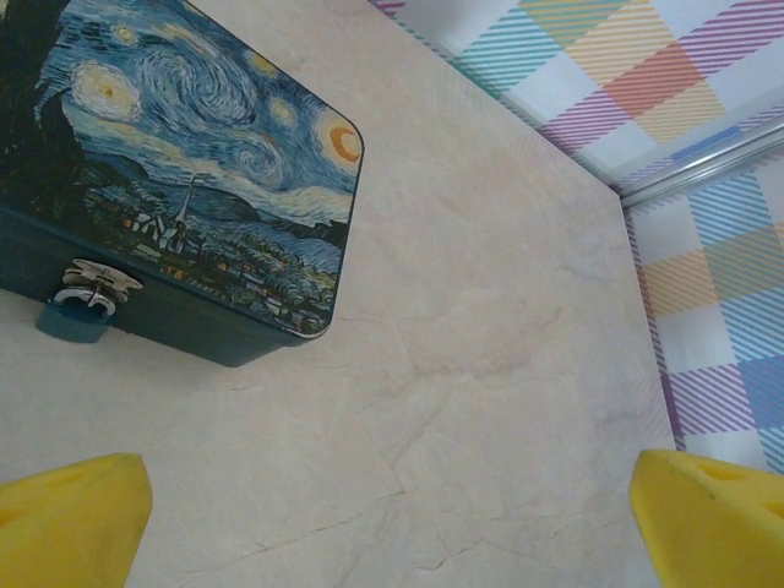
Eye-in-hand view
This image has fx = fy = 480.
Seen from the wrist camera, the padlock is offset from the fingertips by 12.4 centimeters left.
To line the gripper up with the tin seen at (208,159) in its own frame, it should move 7.2 centimeters left and 3.7 centimeters up.
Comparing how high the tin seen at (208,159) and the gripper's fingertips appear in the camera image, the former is higher.
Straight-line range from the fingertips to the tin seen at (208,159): 15.4 centimeters.
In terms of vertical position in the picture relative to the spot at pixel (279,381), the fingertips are further down.
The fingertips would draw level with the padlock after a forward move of 9.9 centimeters.
